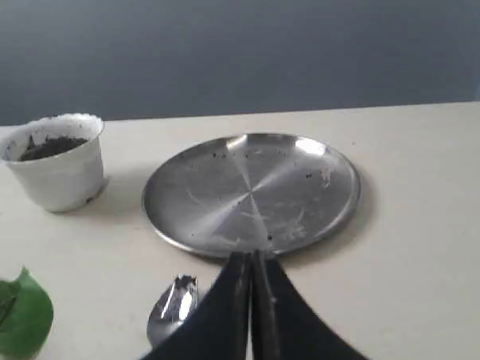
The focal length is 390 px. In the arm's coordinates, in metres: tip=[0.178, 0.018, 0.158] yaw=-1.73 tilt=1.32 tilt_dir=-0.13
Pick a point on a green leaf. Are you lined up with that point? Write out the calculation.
Green leaf: at (22, 315)
Going straight down, the gripper lands: below the picture
Offset right in the picture ≈ -0.215 m
Offset up in the picture ≈ 0.128 m
Picture right, in the arm's axes = (cos(yaw), sin(yaw)) = (cos(-1.73), sin(-1.73)) = (-0.159, -0.987)
Picture up, in the arm's axes = (-sin(yaw), cos(yaw)) = (0.987, -0.159)
Move = offset right * picture right + offset up * picture up = -0.215 * (-0.159, -0.987) + 0.128 * (0.987, -0.159) = (0.161, 0.192) m
New position = tip + move = (0.178, 0.018) + (0.161, 0.192) = (0.339, 0.210) m
Length of the move = sqrt(0.161^2 + 0.192^2) = 0.251 m
Lined up (within 0.02 m)? 0.251 >= 0.02, so no
